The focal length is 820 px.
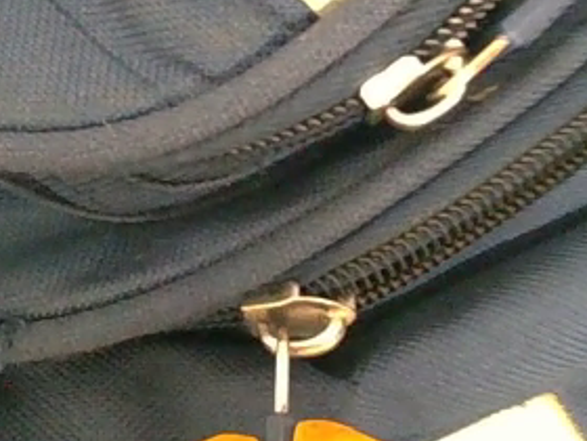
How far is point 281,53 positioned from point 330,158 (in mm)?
22

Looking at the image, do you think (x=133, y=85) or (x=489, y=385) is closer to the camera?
(x=133, y=85)

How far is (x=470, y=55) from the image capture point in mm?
109

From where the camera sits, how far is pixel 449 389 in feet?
0.416

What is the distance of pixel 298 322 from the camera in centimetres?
11.3

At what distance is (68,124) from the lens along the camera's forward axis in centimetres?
9.1

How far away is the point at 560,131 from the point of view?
0.389ft

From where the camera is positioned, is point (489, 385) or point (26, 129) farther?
point (489, 385)

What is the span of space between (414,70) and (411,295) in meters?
0.040

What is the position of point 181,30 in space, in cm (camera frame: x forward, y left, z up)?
(10.2, 1.4, 2.4)

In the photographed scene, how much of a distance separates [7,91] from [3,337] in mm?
33

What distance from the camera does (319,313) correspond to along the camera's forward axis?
0.111 meters

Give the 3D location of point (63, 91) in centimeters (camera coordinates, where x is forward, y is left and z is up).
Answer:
(9.2, 2.6, 1.5)

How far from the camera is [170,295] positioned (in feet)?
0.346

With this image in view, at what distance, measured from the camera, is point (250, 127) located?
0.338ft

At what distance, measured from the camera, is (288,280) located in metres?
0.118

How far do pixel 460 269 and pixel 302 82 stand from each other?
46 millimetres

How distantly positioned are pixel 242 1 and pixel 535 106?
48mm

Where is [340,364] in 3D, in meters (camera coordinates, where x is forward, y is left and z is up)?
(0.126, -0.007, -0.022)

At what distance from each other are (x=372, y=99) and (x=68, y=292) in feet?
0.150
